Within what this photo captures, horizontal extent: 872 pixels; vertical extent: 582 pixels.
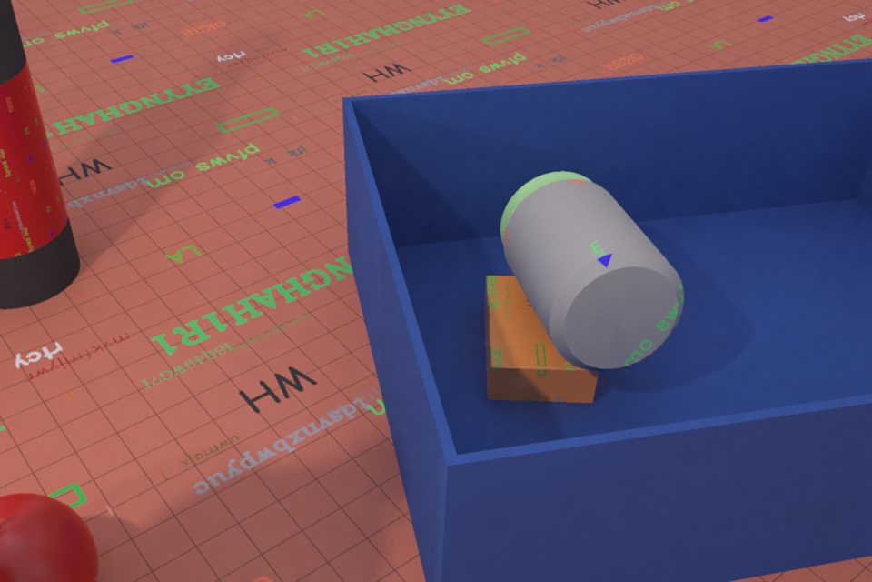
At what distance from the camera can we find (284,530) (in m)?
0.482

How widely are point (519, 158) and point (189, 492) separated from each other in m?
0.306

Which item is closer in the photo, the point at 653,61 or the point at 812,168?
the point at 812,168

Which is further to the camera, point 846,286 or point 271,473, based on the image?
point 846,286

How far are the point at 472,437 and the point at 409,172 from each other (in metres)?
0.193

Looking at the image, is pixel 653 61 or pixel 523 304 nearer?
pixel 523 304

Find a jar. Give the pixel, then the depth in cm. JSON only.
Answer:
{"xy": [589, 273], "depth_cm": 47.6}

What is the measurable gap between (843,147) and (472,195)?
28.1 centimetres

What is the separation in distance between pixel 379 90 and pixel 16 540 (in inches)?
21.65

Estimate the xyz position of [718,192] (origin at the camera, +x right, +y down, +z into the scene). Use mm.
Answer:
(208, -73, 697)

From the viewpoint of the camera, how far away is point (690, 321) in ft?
2.011

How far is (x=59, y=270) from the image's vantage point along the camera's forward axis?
0.614 metres

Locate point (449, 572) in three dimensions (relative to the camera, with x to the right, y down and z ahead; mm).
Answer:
(6, 122, 409)

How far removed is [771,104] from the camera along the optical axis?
656 millimetres

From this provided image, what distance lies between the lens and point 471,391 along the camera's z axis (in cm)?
55.8

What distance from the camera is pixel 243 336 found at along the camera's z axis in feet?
1.949

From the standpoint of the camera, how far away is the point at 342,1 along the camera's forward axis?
39.51 inches

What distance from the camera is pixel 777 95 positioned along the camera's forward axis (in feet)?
2.142
